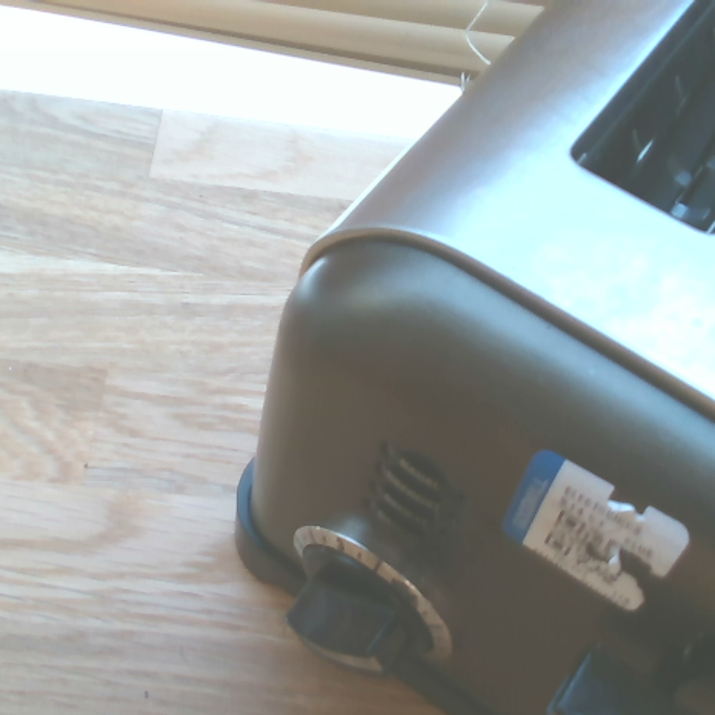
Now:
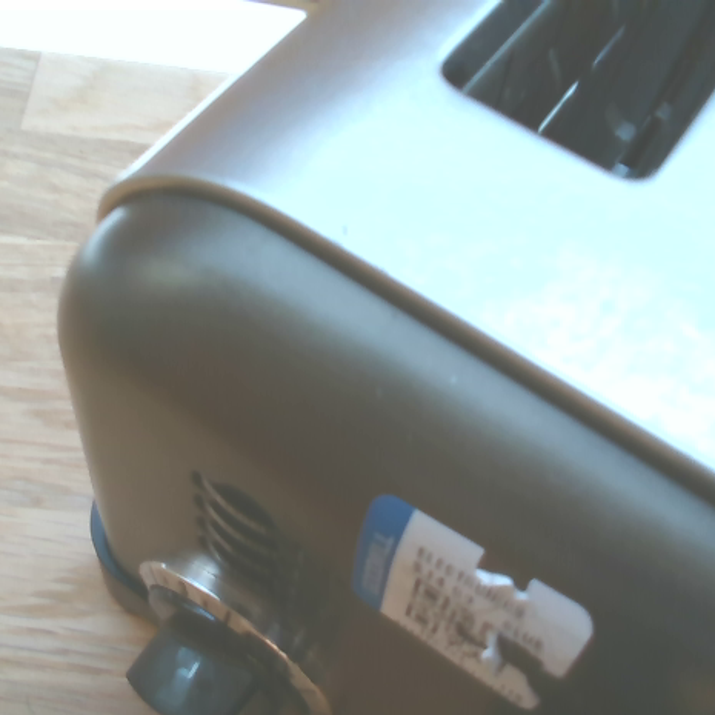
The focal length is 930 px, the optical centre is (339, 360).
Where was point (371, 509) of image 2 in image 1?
[531, 462]
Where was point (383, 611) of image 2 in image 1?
[525, 542]
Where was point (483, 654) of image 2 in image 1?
[609, 562]
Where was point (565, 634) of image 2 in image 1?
[669, 543]
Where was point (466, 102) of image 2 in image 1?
[591, 176]
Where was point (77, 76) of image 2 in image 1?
[194, 131]
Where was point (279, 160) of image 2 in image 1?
[458, 219]
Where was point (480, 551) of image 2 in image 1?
[611, 487]
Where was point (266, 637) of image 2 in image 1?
[409, 581]
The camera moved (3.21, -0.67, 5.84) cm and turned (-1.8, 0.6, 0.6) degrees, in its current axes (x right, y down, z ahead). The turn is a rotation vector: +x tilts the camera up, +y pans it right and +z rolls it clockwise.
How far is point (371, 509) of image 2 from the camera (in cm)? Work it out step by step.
Match in image 1: (531, 462)
Lens distortion: small
Corrected for the turn = (531, 462) rotated by (1.8, -0.6, -0.6) degrees = (521, 430)
Disparity in x = 521 - 371 = 150 px
Pixels from centre = 521 - 339 = 182 px
Depth = (focal length · move right - pixels from centre · move ahead) / disparity = (930 · 3.21 - 182 · 5.84) / 150 = (2985.3 - 1062.88) / 150 = 1922.42 / 150 = 12.8 cm
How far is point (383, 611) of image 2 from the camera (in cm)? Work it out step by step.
Match in image 1: (525, 542)
Lens distortion: small
Corrected for the turn = (525, 542) rotated by (1.8, -0.6, -0.6) degrees = (516, 510)
Disparity in x = 516 - 383 = 133 px
Pixels from centre = 516 - 339 = 177 px
Depth = (focal length · move right - pixels from centre · move ahead) / disparity = (930 · 3.21 - 177 · 5.84) / 133 = (2985.3 - 1033.68) / 133 = 1951.62 / 133 = 14.7 cm
